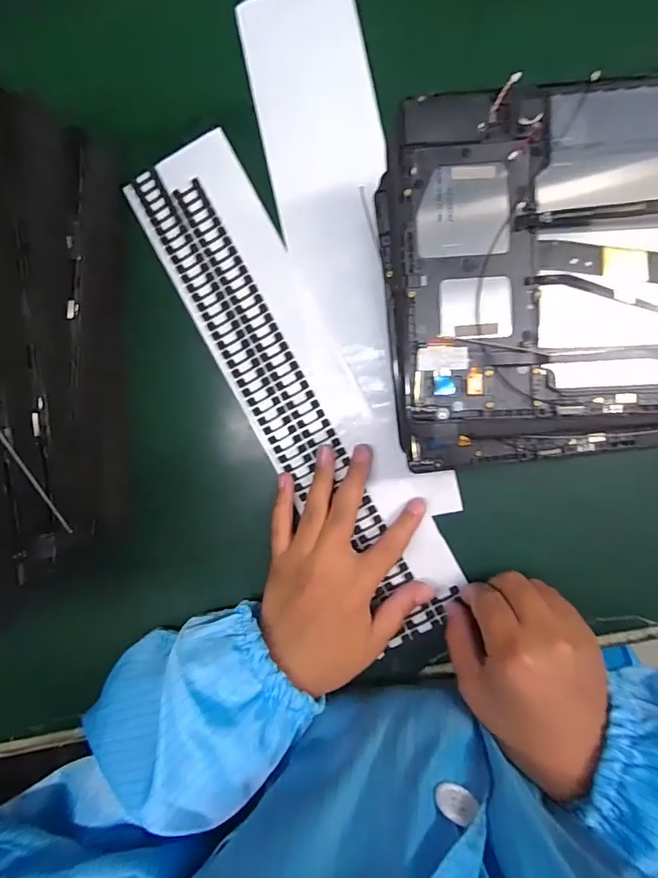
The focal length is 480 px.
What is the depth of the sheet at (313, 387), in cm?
30.7
